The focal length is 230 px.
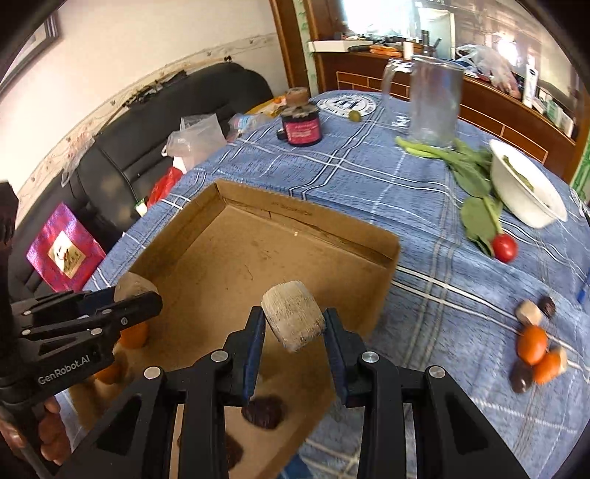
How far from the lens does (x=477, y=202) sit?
0.201 metres

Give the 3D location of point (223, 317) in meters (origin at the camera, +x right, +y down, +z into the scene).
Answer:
(-0.057, 0.053, 0.179)

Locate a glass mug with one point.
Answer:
(435,99)

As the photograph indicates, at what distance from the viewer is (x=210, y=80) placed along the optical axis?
803 millimetres

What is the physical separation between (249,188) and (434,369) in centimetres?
20.7

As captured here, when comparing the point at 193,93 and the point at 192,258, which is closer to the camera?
the point at 192,258

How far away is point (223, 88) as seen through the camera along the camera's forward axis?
2.823 feet

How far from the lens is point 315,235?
0.687 ft

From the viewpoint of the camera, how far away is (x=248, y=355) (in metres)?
0.078

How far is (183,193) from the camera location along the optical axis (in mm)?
283

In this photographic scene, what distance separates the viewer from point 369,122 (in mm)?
337

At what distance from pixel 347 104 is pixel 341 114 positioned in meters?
0.050

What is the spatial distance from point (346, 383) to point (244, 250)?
0.171 m

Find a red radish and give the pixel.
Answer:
[504,248]

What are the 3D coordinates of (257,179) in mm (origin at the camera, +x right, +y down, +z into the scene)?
(-43, -95, 277)

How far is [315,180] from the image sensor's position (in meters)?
0.263

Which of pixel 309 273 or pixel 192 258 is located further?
pixel 192 258

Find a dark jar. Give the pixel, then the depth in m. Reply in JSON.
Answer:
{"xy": [301, 125], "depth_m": 0.287}

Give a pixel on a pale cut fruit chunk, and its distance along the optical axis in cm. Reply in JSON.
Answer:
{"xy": [292, 320], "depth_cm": 10.3}

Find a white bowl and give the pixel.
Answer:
[523,192]

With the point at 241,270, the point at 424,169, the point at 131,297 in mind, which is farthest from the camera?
the point at 424,169

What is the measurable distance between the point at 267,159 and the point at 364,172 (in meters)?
0.135
